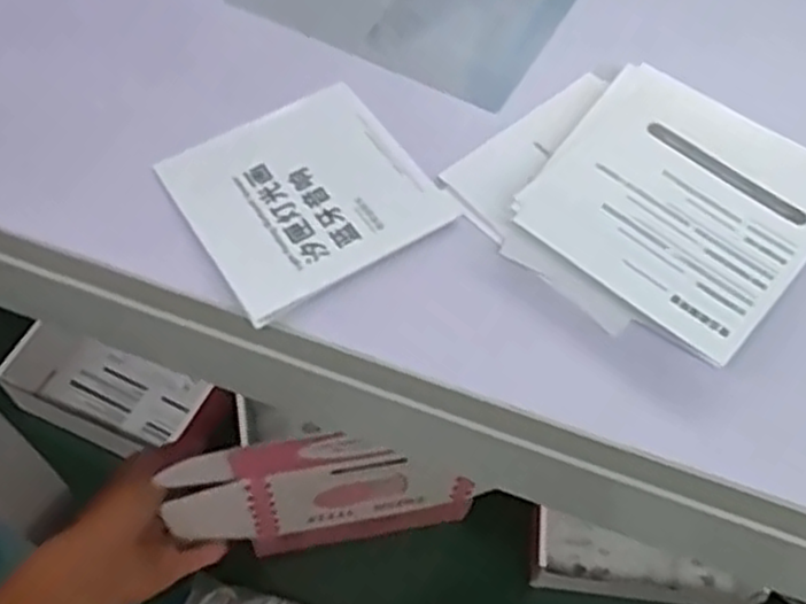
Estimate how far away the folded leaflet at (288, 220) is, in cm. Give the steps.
Edges: (208, 255), (403, 148)
Physical size ≈ 6.7 cm
Size in the image = sqrt((403 - 208)^2 + (255 - 148)^2) = 222 px
Focal length ≈ 870 px
Distance = focal length * physical size / size in the image = 870 * 6.7 / 222 = 26.3 cm
